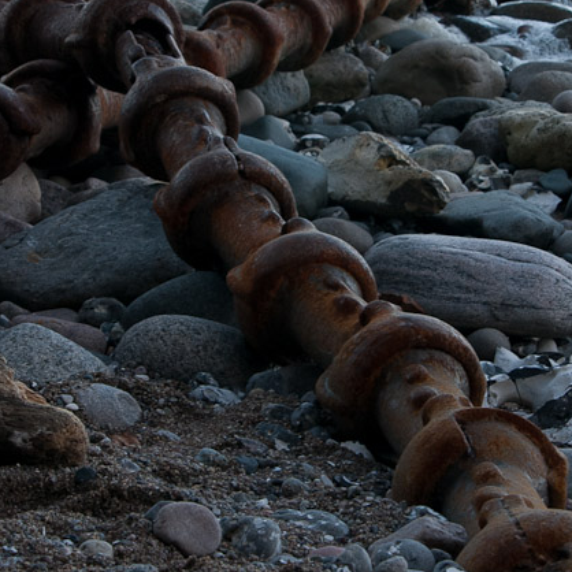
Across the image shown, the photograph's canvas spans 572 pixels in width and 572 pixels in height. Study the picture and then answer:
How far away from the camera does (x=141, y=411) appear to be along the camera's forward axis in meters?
2.96

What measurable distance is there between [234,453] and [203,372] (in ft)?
1.33

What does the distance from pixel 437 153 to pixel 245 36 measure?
76cm

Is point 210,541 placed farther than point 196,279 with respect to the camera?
No

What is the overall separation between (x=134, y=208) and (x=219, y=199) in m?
0.58

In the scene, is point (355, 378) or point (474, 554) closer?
point (474, 554)

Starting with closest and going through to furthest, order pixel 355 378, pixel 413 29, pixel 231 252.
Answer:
1. pixel 355 378
2. pixel 231 252
3. pixel 413 29

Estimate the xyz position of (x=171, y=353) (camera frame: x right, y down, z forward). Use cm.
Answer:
(-26, 15, 319)

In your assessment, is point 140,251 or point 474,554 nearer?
point 474,554

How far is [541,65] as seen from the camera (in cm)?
561

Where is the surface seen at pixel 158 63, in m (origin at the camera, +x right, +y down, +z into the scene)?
(-0.35, -0.61, 3.79)

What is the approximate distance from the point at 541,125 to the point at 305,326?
2093mm

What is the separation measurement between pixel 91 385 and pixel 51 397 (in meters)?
0.10

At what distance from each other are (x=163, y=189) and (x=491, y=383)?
0.91 metres

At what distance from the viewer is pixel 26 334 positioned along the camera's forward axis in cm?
316

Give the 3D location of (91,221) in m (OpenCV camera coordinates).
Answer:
(-0.53, -0.18, 3.79)

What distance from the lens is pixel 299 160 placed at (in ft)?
13.8

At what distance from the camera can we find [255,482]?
2643mm

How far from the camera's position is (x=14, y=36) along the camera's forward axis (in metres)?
4.15

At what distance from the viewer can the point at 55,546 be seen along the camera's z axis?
2.19m

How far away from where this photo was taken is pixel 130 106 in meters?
3.67

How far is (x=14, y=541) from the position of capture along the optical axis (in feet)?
7.19

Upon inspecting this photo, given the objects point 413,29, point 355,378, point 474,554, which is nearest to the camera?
point 474,554
